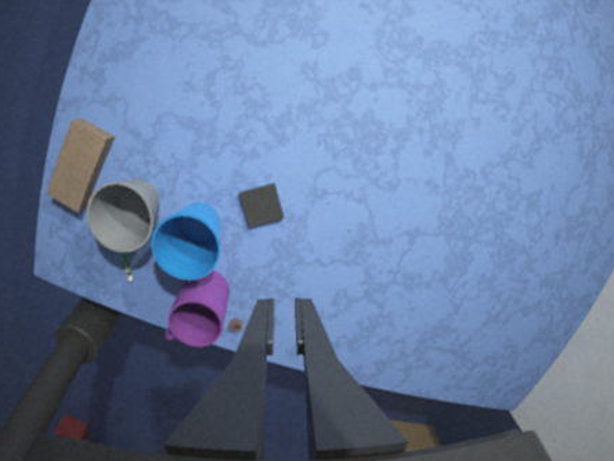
the mug at x=198, y=317 from gripper fingertips (inches): 16.1
L/R of the box at x=79, y=164 w.r.t. gripper: left
gripper-frame in-plane gripper move to the nut (inches): 3.0 left, then 10.5 down
the tile at x=262, y=205 left/right of gripper: left
the pen distance along gripper axis (inches): 13.1
